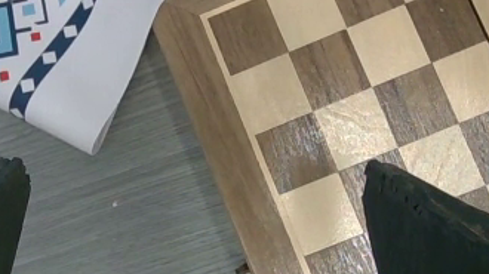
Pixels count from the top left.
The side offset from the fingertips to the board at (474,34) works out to 13 cm right.
